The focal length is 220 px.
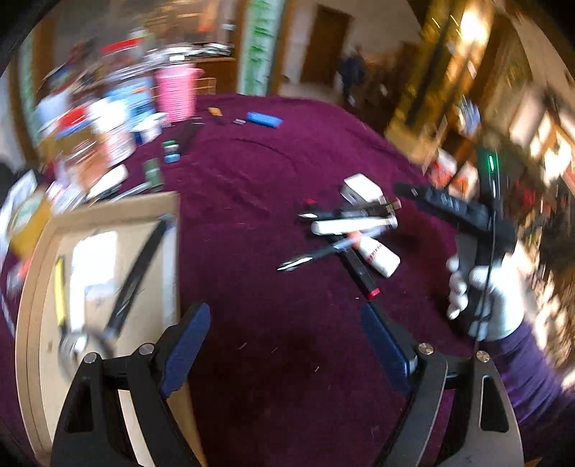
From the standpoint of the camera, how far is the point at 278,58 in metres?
0.968

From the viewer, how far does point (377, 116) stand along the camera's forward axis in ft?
8.362

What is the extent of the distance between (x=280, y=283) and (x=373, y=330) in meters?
0.136

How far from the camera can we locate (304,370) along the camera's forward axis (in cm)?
16.8

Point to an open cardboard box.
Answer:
[32, 287]

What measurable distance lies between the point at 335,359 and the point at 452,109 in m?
2.499

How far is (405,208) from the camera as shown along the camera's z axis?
0.343 metres

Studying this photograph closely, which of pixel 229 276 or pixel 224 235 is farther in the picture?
pixel 224 235

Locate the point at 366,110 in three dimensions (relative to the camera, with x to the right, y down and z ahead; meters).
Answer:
(1.183, -1.929, 2.672)

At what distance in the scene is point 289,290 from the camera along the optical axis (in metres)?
0.217

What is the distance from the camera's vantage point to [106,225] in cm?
20.6

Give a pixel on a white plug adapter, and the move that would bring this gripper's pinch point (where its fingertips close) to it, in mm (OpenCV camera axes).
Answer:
(361, 189), offset (113, -113, 180)

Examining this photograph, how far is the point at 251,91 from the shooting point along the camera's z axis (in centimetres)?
117.3

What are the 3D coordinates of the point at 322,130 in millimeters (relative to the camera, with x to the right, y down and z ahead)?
(88, -270, 487)

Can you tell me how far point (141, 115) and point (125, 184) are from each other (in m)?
0.194

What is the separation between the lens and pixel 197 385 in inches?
5.67

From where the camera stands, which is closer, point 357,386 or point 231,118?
point 357,386

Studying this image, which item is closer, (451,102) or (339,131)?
(339,131)

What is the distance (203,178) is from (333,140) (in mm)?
310
